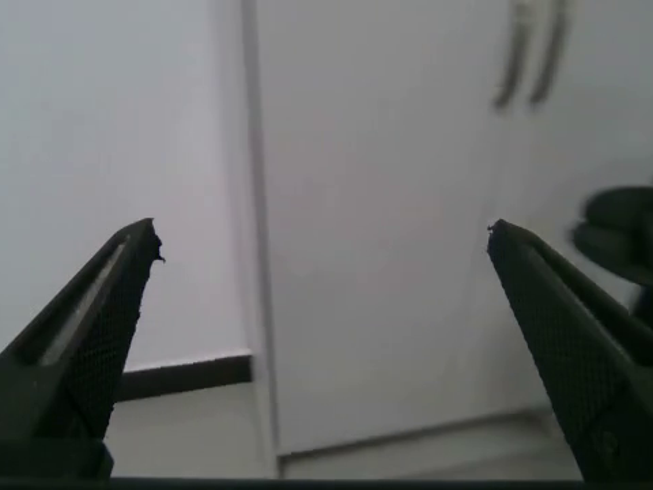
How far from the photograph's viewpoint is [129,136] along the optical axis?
2.155ft

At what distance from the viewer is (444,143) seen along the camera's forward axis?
1.595 ft

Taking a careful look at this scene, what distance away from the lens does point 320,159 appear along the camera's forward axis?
44.5 centimetres

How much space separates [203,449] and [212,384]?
0.472 ft

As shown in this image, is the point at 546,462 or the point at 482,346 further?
the point at 546,462

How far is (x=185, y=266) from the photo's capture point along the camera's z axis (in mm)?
786

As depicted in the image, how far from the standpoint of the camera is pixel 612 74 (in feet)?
1.696

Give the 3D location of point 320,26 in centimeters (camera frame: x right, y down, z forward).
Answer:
(-0.6, -18.8, 38.2)

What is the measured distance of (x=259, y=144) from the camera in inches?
16.29

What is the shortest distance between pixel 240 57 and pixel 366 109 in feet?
0.436

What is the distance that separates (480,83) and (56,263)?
68.9 centimetres

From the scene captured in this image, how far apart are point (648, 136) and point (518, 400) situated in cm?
48.3

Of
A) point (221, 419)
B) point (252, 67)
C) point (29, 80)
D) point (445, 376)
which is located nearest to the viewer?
point (252, 67)

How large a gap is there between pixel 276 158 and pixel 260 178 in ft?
0.084

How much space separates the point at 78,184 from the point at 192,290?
0.274m

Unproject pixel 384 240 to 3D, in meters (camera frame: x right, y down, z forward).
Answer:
(0.066, -0.005, 0.528)

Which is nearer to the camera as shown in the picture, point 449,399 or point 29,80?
point 29,80

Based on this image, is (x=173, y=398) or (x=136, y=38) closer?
(x=136, y=38)

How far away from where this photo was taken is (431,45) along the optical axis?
0.427 m

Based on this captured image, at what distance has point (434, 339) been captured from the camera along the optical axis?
2.167 ft

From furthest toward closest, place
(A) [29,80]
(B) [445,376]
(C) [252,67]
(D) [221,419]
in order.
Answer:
1. (D) [221,419]
2. (B) [445,376]
3. (A) [29,80]
4. (C) [252,67]

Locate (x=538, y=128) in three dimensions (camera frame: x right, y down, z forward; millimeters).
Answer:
(236, -131, 518)

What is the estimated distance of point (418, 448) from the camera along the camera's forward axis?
0.857m
